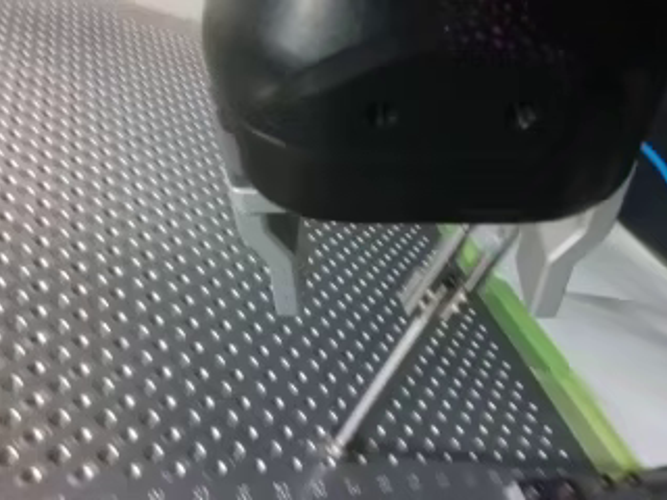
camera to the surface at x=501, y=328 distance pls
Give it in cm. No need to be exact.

52

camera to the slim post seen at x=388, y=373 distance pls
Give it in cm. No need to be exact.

31

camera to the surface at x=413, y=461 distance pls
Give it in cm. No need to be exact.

36

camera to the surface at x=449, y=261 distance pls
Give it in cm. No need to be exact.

27

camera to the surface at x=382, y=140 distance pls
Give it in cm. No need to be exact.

8

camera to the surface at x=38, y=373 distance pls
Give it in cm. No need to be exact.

31

